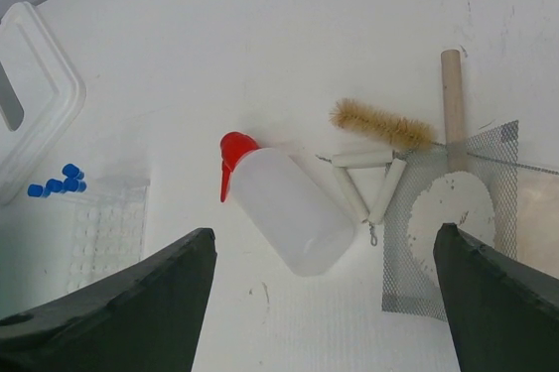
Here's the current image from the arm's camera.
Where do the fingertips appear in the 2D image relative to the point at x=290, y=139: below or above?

In the 2D image, the fingertips are below the point at x=290, y=139.

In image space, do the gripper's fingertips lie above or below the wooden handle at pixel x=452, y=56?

In the shot, the gripper's fingertips are below the wooden handle at pixel x=452, y=56.

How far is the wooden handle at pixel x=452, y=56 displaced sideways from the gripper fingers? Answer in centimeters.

Roughly 9.3 centimeters to the right for the wooden handle at pixel x=452, y=56.

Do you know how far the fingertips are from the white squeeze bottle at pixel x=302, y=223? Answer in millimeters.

Around 173 millimeters, I'd say.

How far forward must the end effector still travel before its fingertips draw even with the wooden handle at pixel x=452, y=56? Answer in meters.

Around 0.193 meters to go.

